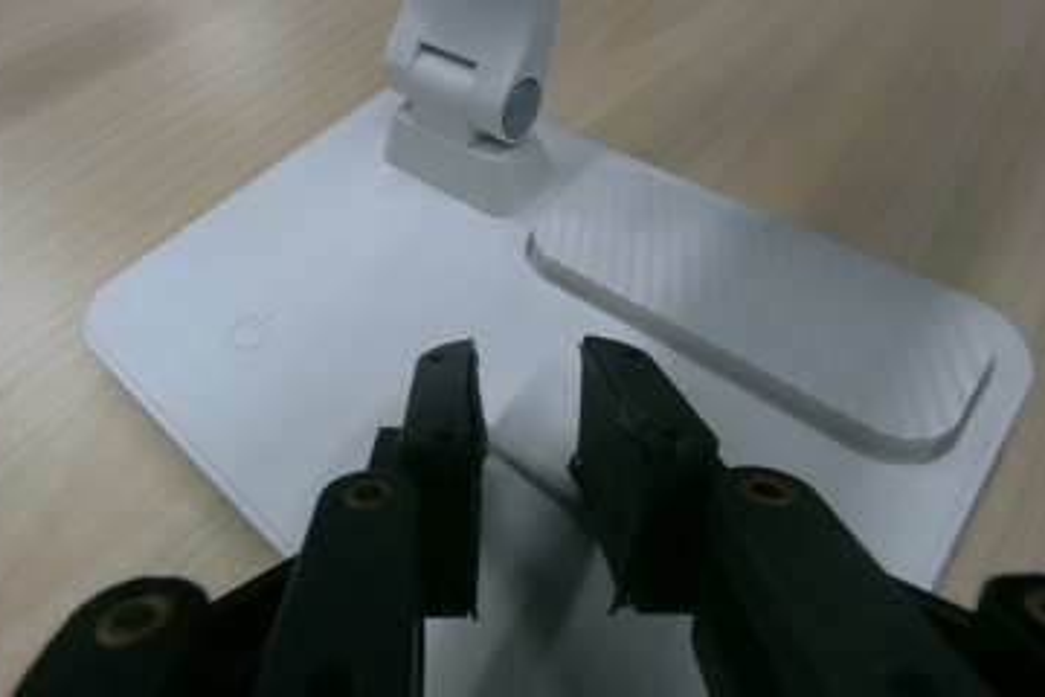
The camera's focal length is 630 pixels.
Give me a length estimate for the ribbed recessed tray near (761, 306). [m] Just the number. 0.088
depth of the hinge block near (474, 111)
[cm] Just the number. 13.9
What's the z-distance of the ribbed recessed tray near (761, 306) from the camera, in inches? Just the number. 4.8
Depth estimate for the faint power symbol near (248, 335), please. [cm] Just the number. 13.8
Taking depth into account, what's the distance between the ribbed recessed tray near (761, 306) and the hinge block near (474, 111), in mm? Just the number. 73
